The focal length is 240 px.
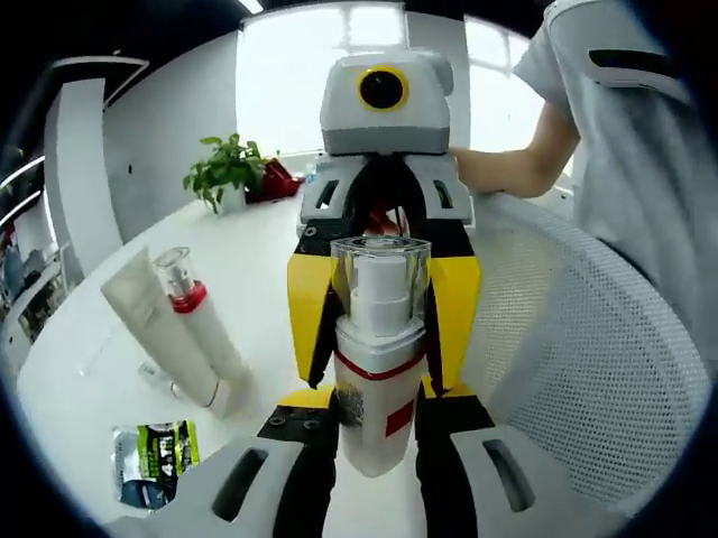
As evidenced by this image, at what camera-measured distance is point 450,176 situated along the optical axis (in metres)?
0.12

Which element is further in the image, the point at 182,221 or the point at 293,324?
the point at 182,221

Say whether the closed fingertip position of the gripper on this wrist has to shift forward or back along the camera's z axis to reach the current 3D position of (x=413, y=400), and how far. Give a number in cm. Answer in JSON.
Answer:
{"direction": "back", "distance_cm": 3.7}

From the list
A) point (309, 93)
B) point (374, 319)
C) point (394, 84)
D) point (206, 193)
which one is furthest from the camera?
point (309, 93)

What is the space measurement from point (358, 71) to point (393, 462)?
21.0 cm

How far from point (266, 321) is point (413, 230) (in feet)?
0.99

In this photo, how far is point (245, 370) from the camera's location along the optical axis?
0.828 ft

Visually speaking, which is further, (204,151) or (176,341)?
(204,151)

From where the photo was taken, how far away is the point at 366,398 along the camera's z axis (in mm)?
77

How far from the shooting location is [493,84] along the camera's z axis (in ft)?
5.56

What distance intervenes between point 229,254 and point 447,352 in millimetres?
592

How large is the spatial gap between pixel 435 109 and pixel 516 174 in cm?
18.9

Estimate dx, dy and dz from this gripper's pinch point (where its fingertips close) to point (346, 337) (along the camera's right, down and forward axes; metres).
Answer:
(-0.003, -0.028, -0.049)

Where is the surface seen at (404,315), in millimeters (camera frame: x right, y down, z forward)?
(13, 15, 73)

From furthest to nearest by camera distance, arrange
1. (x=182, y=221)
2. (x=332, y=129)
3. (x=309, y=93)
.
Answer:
(x=309, y=93), (x=182, y=221), (x=332, y=129)

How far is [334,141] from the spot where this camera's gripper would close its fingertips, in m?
0.13

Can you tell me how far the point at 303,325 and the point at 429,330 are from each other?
43mm

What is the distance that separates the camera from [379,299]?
7.0 cm

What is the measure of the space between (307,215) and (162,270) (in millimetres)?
154

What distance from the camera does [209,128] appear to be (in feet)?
5.84

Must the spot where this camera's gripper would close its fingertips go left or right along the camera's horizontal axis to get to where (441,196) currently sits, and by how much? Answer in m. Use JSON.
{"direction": "right", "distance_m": 0.041}

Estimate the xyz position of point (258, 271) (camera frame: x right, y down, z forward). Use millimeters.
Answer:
(-218, 6, 459)

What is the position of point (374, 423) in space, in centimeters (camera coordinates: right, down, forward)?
(0.4, 6.2, 8.1)

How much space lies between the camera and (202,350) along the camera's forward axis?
18.9cm

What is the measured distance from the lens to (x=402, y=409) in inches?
3.26

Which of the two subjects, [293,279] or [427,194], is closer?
[293,279]

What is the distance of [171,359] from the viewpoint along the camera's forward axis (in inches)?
5.40
